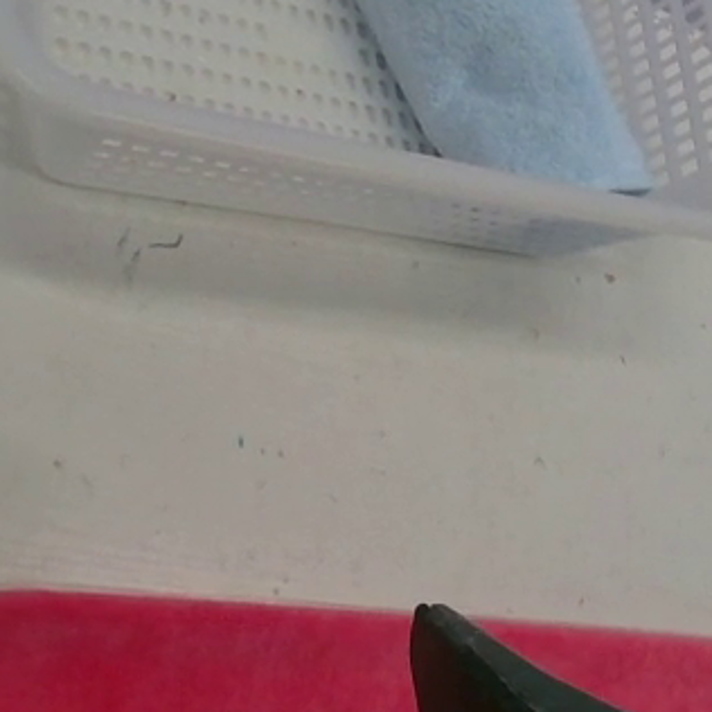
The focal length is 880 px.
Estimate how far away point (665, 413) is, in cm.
47.3
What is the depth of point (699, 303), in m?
0.504
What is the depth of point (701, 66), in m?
0.407
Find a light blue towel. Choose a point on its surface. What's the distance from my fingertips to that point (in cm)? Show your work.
Where the fingertips would meet: at (195, 619), depth ≈ 14.8 cm
Light blue towel: at (467, 5), depth ≈ 38.5 cm
Forward = object depth - fingertip depth = 38.5 - 14.8 = 23.7 cm
Right of the fingertips ≈ 10.7 cm
Down from the fingertips ≈ -23.1 cm
Straight-line distance = √(forward² + right² + down²) = √(23.7² + 10.7² + (-23.1)²) = 34.8 cm
